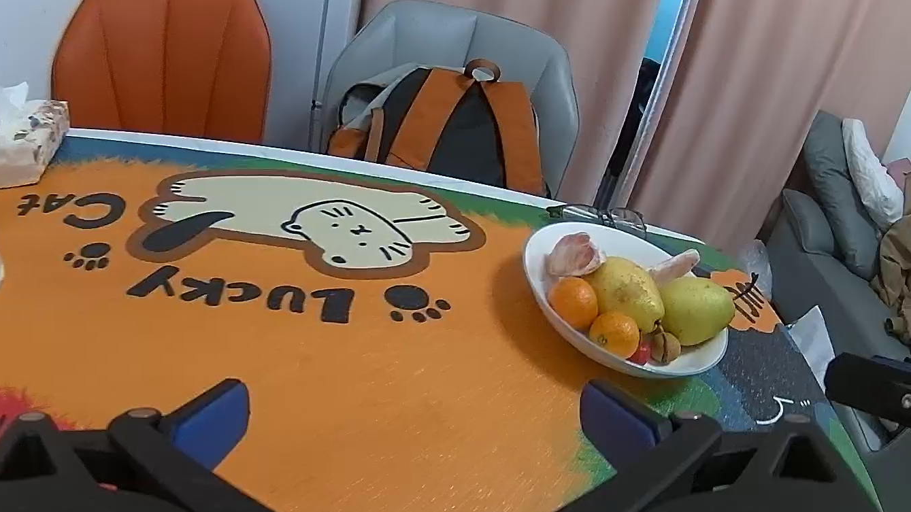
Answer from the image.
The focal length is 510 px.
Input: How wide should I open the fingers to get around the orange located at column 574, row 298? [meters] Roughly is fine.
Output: 0.04 m
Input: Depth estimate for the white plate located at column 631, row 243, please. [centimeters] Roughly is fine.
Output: 49 cm
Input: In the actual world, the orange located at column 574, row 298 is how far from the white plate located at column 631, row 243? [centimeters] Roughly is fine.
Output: 16 cm
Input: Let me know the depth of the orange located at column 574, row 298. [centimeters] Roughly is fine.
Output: 38 cm
